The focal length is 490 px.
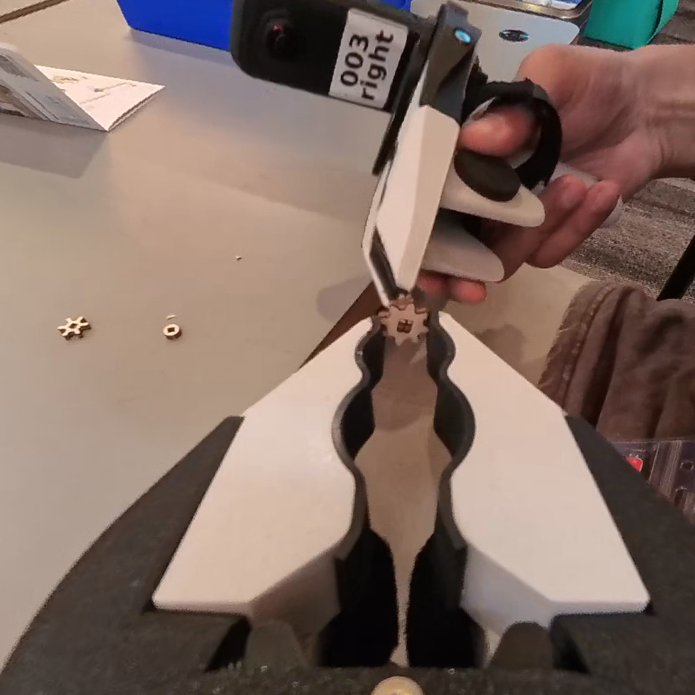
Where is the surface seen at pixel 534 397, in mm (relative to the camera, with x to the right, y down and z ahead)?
(39, 11, 96)

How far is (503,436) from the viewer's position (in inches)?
3.43

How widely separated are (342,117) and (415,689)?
1.549 feet

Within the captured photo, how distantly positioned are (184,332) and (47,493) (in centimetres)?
10.5

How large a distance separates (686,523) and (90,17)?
0.78 metres

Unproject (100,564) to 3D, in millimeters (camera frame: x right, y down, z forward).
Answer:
(-34, 31, 71)

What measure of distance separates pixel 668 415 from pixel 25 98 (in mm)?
525

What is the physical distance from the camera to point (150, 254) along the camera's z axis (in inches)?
13.66

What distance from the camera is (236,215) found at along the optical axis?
36.9 centimetres

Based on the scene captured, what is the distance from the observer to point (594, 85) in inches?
8.32

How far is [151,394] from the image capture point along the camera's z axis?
0.890 ft

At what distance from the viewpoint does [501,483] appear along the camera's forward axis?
0.255 feet

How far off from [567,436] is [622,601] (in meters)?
0.03

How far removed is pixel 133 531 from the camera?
0.249ft

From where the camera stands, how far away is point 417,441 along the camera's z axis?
24.3 cm

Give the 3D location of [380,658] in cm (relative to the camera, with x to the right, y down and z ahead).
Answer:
(1.4, 12.1, 18.0)

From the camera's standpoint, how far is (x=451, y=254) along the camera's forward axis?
192 millimetres
